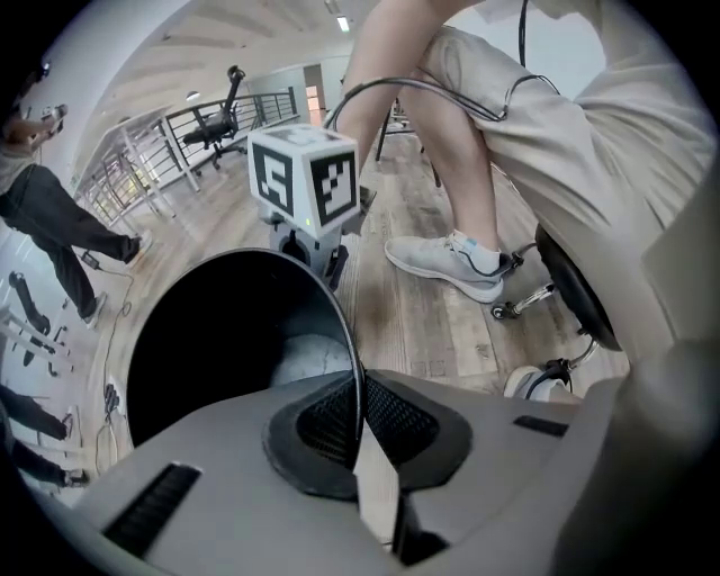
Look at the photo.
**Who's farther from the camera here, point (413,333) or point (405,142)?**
point (405,142)

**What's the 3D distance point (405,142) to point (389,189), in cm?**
112.0 centimeters

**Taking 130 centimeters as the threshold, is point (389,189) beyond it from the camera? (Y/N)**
N

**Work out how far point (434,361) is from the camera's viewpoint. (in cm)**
30.4 centimeters

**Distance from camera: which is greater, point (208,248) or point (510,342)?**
point (208,248)

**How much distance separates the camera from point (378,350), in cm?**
32.5 centimeters

